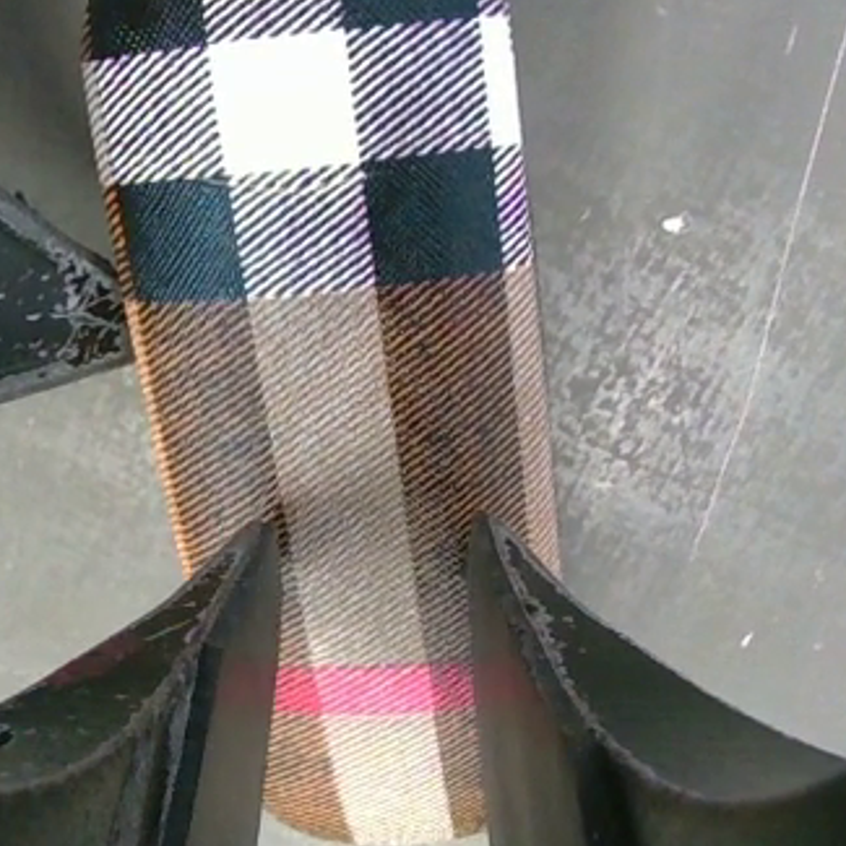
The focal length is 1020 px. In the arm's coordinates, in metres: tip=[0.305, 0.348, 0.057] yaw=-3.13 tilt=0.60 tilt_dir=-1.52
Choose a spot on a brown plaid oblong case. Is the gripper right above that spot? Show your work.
Brown plaid oblong case: pixel (300, 68)
Where the gripper would land: (376, 529)
Gap right in the image ≈ -0.010 m
Gap up in the image ≈ 0.065 m
Image right, in the arm's axes = (cos(yaw), sin(yaw)) = (cos(-3.13), sin(-3.13)) = (-1.000, -0.012)
Image up, in the arm's axes = (-sin(yaw), cos(yaw)) = (0.012, -1.000)
Move = gap right · image right + gap up · image up = -0.010 · (-1.000, -0.012) + 0.065 · (0.012, -1.000) = (0.011, -0.065) m
New position = tip + move = (0.305, 0.348) + (0.011, -0.065) = (0.316, 0.283) m
Length of the move = √(0.011² + (-0.065)²) = 0.066 m
Lined up (within 0.02 m)? 0.066 ≥ 0.02, so no
